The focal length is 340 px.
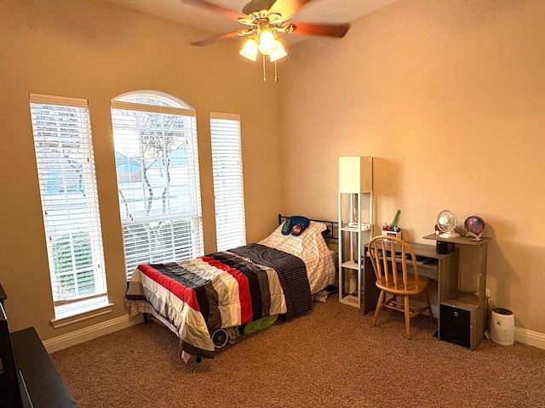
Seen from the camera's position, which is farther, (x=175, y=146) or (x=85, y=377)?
(x=175, y=146)

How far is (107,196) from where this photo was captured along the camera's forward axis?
314 cm

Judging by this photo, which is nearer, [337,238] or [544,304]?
[544,304]

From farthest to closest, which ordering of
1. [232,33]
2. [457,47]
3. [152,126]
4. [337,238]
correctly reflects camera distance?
[337,238] → [152,126] → [457,47] → [232,33]

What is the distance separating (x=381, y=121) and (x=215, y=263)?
7.19ft

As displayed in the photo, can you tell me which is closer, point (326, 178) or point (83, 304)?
point (83, 304)

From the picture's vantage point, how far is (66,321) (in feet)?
9.68

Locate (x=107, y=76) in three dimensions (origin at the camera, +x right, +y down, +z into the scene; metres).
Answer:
(-1.49, -1.15, 3.08)

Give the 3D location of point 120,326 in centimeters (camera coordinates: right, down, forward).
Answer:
(-145, 117, 327)

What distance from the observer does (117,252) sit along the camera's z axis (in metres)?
3.23

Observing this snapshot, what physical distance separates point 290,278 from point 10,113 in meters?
2.70

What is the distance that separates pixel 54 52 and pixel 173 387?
2779 millimetres

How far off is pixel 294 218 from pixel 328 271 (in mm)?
794

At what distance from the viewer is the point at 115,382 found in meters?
2.45

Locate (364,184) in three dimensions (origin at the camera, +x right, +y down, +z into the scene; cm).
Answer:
(94, -19, 348)

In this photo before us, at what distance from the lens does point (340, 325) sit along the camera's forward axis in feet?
10.5

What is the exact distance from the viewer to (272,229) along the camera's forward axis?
15.0ft

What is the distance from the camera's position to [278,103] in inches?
177

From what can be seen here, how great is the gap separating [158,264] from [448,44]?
10.9 ft

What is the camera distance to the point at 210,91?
381 cm

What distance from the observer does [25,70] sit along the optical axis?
268 centimetres

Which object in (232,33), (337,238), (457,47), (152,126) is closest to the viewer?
(232,33)

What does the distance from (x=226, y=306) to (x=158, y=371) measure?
683 millimetres
